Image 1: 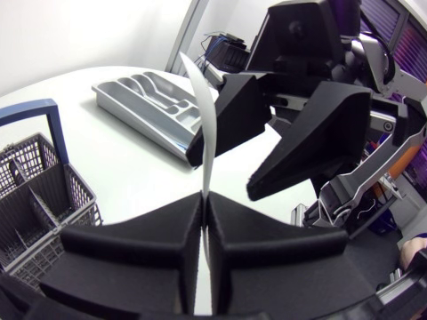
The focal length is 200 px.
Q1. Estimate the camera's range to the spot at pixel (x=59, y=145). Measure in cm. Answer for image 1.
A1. 17.6 cm.

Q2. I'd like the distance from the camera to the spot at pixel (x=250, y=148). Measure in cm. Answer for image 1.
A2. 65.7 cm.

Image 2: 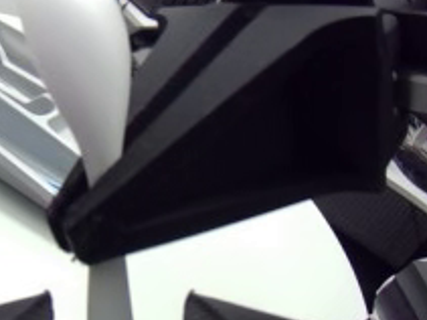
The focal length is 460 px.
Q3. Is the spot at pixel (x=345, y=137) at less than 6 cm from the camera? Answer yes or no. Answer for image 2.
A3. No.

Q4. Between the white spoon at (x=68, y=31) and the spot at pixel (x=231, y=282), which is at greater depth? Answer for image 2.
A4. The spot at pixel (x=231, y=282).

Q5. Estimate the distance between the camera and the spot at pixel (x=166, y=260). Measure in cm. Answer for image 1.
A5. 3.8 cm.

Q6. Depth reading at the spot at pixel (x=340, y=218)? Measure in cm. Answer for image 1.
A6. 33.9 cm.

